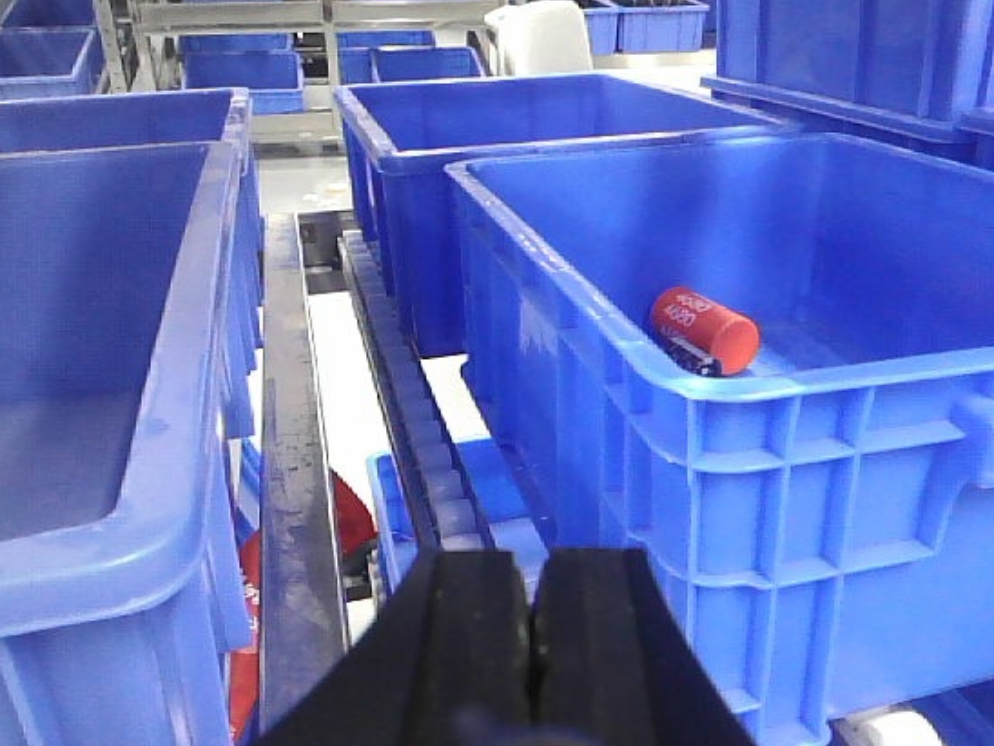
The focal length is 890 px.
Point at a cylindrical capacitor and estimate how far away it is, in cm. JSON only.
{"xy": [686, 314], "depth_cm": 67.9}
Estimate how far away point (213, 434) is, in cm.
25.7
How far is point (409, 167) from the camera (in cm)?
66.9
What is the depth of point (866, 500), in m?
0.32
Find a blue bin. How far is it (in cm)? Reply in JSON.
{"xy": [851, 510], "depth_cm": 31.0}
